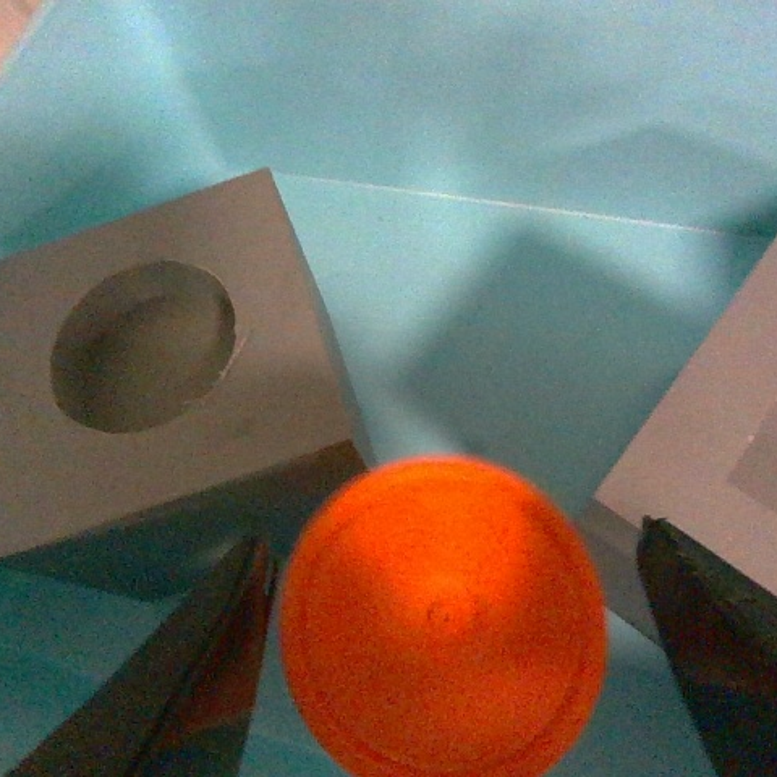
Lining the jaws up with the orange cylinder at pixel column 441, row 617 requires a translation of 0.1 inches to the right and 0.2 inches down.
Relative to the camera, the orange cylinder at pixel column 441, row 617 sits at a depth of 3.7 inches.
